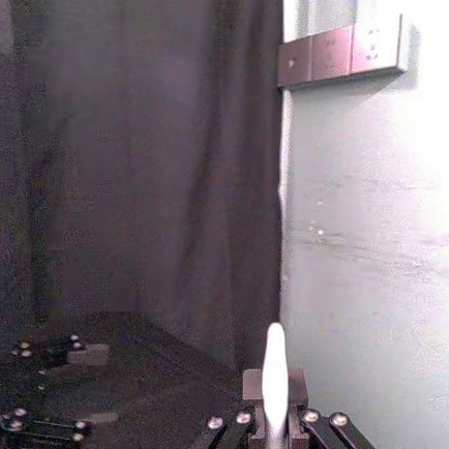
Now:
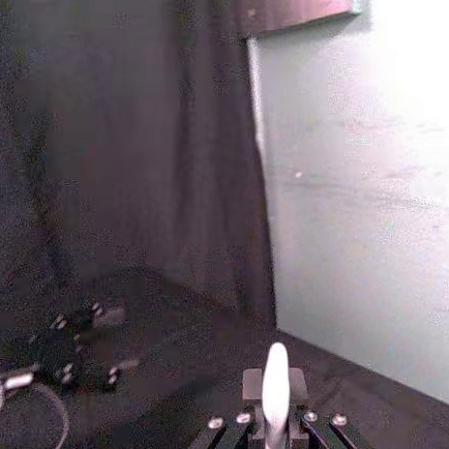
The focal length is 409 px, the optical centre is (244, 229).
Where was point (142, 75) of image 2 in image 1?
[170, 108]
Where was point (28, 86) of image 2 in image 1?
[50, 99]
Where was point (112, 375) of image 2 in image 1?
[79, 430]
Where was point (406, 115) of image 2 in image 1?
[447, 178]
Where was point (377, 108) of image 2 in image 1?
[415, 168]
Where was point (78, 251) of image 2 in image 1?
[67, 284]
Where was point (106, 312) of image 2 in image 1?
[85, 347]
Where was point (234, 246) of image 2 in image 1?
[239, 303]
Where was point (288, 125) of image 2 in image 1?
[314, 180]
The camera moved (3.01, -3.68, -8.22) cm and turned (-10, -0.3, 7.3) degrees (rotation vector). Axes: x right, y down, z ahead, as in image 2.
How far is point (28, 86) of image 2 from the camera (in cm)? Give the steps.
Match in image 1: (50, 99)
Lens distortion: small
Corrected for the turn = (50, 99) rotated by (10, 0.3, -7.3) degrees = (19, 44)
Disparity in y = 44 - 86 = -42 px
Pixels from centre = 44 - 229 = -185 px
Depth = (focal length × move down - pixels from centre × move ahead) / disparity = (409 × (-3.68) - (-185) × (-8.22)) / (-42) = (-1505.12 - 1520.7) / (-42) = -3025.82 / (-42) = 72.0 cm
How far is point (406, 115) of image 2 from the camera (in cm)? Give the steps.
Match in image 1: (447, 178)
Lens distortion: small
Corrected for the turn = (447, 178) rotated by (10, 0.3, -7.3) degrees = (446, 76)
Disparity in x = 446 - 406 = 40 px
Pixels from centre = 446 - 244 = 202 px
Depth = (focal length × move right - pixels from centre × move ahead) / disparity = (409 × 3.01 - 202 × (-8.22)) / 40 = (1231.09 - (-1660.44)) / 40 = 2891.53 / 40 = 72.3 cm
